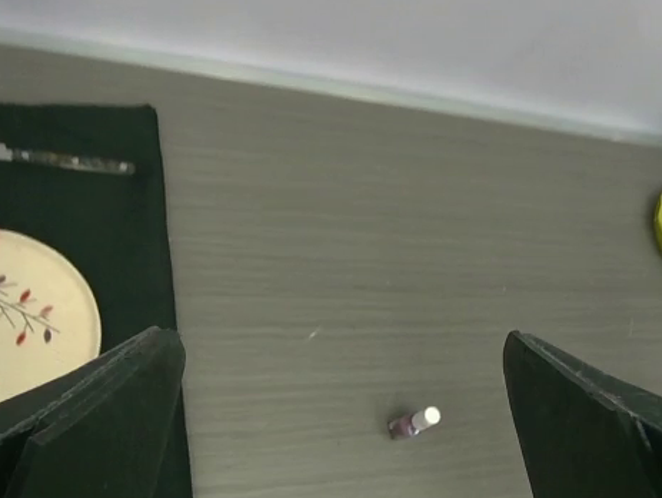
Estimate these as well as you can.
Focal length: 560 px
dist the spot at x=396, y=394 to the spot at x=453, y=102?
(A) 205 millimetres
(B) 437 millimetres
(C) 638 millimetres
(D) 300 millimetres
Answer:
B
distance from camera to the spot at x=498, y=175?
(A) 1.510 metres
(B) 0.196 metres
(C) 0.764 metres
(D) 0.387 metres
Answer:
C
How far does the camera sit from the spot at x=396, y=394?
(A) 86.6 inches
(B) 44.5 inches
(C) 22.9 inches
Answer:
C
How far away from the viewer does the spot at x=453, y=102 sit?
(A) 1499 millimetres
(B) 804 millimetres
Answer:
B
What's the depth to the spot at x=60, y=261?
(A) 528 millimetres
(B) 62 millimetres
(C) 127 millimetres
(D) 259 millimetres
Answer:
A
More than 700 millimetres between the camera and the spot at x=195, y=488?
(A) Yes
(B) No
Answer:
B
